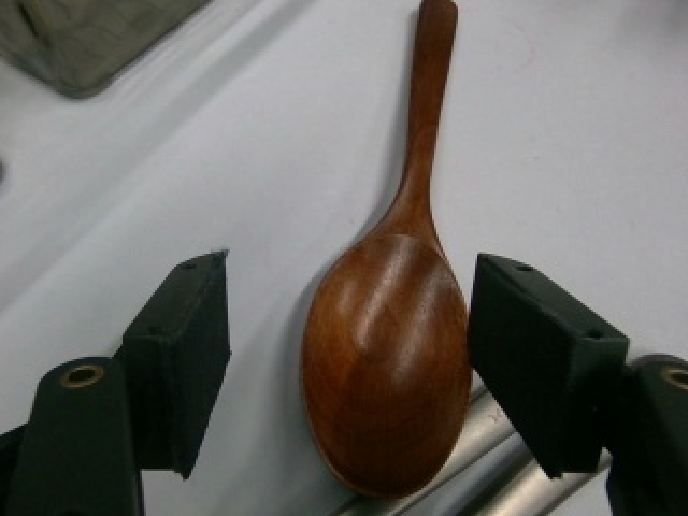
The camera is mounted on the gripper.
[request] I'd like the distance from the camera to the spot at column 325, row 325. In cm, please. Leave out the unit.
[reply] 10.0
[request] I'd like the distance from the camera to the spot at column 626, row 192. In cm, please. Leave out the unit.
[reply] 16.5
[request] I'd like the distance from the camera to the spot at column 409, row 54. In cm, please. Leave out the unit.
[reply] 18.2
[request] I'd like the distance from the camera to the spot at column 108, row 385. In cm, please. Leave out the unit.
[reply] 6.0
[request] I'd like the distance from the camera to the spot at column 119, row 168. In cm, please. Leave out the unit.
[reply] 13.8
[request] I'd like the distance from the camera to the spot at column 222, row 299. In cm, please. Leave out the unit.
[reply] 9.2
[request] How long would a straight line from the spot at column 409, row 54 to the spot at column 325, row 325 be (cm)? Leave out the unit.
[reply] 12.7
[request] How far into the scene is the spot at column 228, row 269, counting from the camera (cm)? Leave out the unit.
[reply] 12.8
